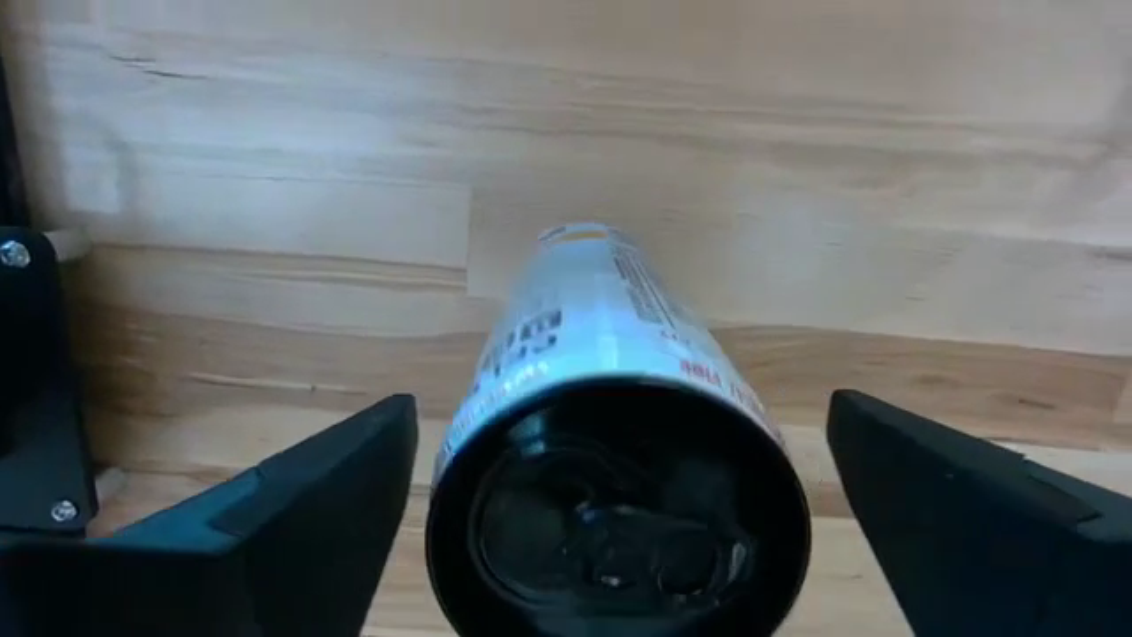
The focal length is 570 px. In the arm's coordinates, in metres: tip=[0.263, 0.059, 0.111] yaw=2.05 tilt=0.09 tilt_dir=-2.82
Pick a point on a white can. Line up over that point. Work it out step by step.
White can: at (609, 478)
Spot straight below the gripper: (622, 423)
Offset right in the image ~ -0.005 m
Offset up in the image ~ 0.007 m, after correcting for the viewing angle (in raw pixels, the point is below the landing spot)
Image right, in the arm's axes = (cos(yaw), sin(yaw)) = (cos(2.05), sin(2.05)) = (-0.461, 0.887)
Image up, in the arm's axes = (-sin(yaw), cos(yaw)) = (-0.887, -0.461)
Move = offset right * image right + offset up * image up = -0.005 * (-0.461, 0.887) + 0.007 * (-0.887, -0.461) = (-0.004, -0.008) m
Goal = tip + move = (0.263, 0.059) + (-0.004, -0.008) = (0.259, 0.051) m
Distance to move = sqrt((-0.004)**2 + (-0.008)**2) = 0.009 m
Lined up before the move (within 0.02 m)? 0.009 < 0.02, so yes
